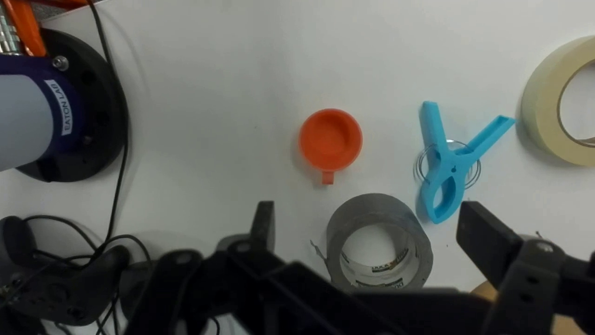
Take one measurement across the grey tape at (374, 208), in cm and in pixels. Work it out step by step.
Real size ≈ 9.6 cm
Edges: (327, 243), (429, 241)
Apparent size = sqrt((429 - 327)^2 + (243 - 241)^2) = 102 px
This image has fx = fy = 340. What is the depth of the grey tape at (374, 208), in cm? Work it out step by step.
Distance = focal length * real size / apparent size = 340 * 9.6 / 102 = 32.0 cm
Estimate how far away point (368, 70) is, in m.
0.33
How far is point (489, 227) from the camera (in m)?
0.13
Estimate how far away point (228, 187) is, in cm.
36.9
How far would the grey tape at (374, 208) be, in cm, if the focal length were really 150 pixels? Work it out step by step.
Distance = focal length * real size / apparent size = 150 * 9.6 / 102 = 14.1 cm
